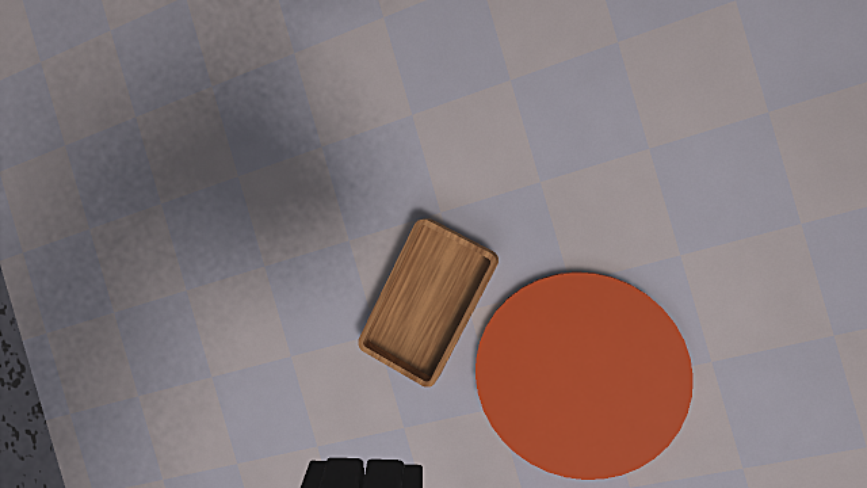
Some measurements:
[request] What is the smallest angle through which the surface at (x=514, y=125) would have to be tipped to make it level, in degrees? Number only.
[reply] 0
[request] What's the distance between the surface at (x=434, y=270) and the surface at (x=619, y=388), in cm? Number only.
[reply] 9.3
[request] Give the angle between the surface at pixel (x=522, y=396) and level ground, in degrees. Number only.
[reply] 0
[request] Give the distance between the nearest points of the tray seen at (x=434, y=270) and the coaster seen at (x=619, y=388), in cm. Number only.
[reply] 0.8
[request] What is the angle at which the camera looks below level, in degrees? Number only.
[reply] 77
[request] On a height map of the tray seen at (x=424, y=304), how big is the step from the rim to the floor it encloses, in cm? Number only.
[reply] 0.8
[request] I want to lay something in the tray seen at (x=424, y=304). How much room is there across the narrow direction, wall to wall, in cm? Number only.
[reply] 3.5
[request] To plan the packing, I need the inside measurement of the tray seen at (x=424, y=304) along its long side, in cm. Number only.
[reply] 6.1
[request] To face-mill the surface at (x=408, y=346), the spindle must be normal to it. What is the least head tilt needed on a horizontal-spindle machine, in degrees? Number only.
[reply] 90
